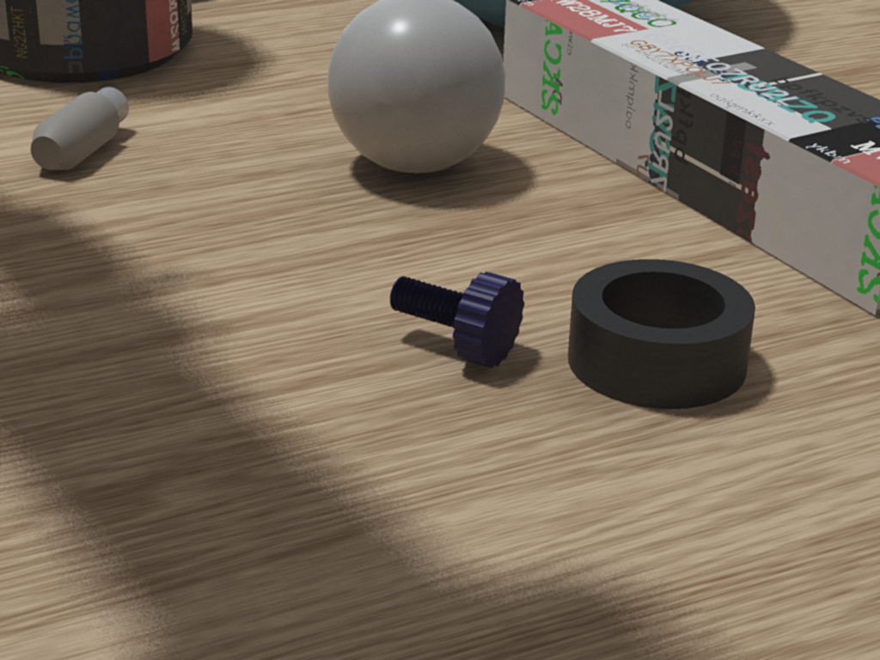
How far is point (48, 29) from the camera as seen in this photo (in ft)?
1.93

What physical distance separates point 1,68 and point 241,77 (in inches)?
3.52

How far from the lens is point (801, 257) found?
1.565 feet

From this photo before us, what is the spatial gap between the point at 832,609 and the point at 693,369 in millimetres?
83

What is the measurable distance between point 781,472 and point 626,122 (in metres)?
0.18

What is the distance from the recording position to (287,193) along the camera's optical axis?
0.52 metres

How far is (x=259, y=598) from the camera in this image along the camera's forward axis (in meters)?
0.34

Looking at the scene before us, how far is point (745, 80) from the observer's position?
1.682 ft

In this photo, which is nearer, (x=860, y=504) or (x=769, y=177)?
(x=860, y=504)

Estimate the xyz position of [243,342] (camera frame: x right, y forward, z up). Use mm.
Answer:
(-53, 434, -3)

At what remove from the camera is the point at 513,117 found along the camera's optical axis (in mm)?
585

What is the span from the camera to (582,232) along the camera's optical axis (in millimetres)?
500

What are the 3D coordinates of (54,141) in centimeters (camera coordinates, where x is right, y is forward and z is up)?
(-12.4, 51.9, 6.1)

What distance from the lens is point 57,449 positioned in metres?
0.39

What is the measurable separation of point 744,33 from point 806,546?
36.3cm

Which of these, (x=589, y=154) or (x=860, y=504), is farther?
(x=589, y=154)

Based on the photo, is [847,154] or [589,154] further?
[589,154]
